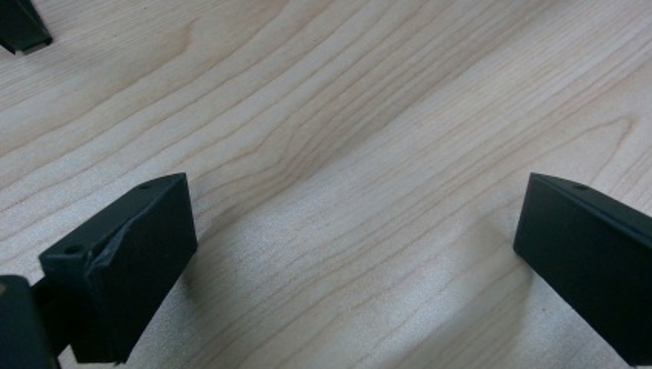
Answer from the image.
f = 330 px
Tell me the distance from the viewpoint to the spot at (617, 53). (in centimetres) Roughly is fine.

Around 14 centimetres.

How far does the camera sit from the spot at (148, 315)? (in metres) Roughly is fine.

Around 0.07 metres.

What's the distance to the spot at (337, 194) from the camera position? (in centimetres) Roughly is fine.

Around 11 centimetres.

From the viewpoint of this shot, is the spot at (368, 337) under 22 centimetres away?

Yes.

